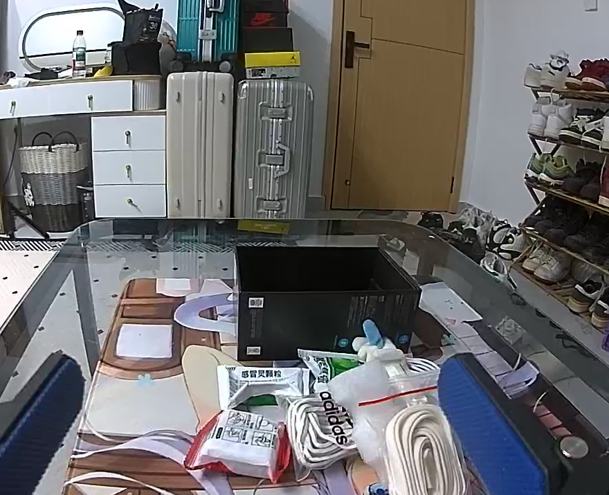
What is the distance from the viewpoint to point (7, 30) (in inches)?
67.53

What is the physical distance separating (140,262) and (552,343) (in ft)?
1.884

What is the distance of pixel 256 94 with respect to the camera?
173.2 cm

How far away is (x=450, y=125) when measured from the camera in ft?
8.210

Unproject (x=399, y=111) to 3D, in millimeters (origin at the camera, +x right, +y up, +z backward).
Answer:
(576, 797, -2400)

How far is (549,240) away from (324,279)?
150.2 centimetres

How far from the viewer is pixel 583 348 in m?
0.439

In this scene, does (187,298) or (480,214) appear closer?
(187,298)

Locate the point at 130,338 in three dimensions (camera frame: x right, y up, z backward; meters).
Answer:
(-0.173, -0.093, -0.395)

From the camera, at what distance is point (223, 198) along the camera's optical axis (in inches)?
74.05

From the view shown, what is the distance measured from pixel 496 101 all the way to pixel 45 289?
2.462 meters

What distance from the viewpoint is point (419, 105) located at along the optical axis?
2414mm

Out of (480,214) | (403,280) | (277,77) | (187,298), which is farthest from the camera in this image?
(480,214)

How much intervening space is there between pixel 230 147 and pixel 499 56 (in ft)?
5.438

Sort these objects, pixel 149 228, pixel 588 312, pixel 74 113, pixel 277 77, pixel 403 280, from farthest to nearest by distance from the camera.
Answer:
pixel 277 77, pixel 74 113, pixel 588 312, pixel 149 228, pixel 403 280

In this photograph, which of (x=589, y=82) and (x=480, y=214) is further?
(x=480, y=214)

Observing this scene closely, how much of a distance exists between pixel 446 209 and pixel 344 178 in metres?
0.748

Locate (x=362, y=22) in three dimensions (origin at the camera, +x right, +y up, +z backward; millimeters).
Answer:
(353, 1267, -2165)

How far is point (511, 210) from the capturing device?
7.148 ft

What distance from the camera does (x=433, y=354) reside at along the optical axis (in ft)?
1.387

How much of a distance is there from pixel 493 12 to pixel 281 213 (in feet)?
5.850

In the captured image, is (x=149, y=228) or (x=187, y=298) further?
(x=149, y=228)

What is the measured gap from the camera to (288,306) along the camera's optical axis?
14.75 inches
